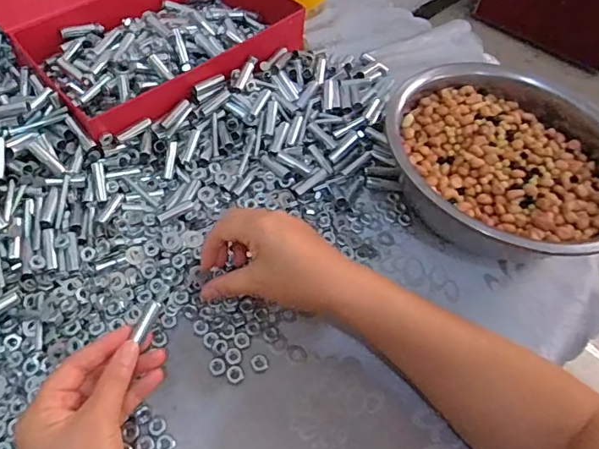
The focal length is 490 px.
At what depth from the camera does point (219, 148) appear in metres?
0.50

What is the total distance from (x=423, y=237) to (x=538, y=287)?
0.11 m

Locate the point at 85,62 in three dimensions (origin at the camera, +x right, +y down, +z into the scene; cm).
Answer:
(-23.1, -17.4, 48.9)

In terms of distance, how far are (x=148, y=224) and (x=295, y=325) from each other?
0.16 m

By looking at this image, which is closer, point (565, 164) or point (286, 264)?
point (286, 264)

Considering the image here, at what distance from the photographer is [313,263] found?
0.37 metres

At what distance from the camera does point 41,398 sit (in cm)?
30.4

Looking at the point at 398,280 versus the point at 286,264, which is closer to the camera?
the point at 286,264

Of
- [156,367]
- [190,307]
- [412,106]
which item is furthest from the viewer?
[412,106]

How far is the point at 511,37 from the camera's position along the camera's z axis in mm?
2082

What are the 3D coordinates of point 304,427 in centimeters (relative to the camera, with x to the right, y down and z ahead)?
(0.1, 15.1, 39.1)

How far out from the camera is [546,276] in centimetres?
49.1

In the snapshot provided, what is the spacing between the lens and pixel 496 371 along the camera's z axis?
14.67 inches

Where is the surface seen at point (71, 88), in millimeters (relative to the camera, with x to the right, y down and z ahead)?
(-243, -145, 485)

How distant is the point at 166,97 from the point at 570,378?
41.9 cm

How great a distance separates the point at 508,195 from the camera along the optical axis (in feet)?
1.54

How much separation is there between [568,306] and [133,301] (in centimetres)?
39.1

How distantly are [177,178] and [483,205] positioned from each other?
0.971ft

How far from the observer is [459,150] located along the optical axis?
0.50 m

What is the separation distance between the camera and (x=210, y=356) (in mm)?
406

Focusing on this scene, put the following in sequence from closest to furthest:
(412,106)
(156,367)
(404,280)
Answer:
(156,367) < (404,280) < (412,106)

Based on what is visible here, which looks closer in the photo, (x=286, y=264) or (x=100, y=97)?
(x=286, y=264)

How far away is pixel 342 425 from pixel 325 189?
21.9 centimetres
